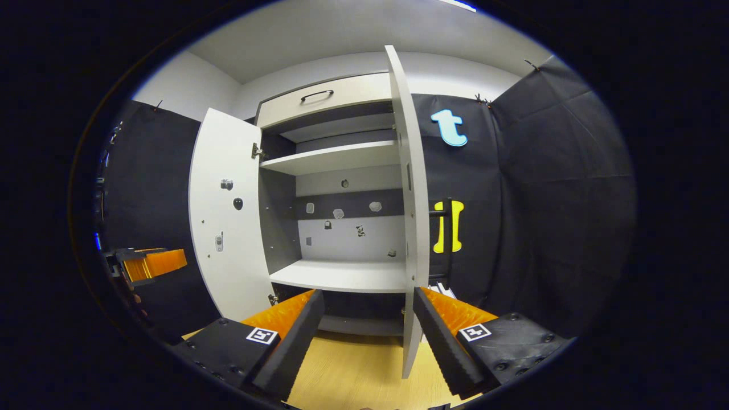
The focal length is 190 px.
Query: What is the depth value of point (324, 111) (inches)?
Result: 20 in
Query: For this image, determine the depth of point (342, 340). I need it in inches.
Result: 20 in
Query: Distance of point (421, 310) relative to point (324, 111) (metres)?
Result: 0.63 m
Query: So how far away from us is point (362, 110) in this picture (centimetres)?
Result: 53 cm
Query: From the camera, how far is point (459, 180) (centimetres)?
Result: 84 cm
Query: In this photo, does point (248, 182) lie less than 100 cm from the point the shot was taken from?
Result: yes
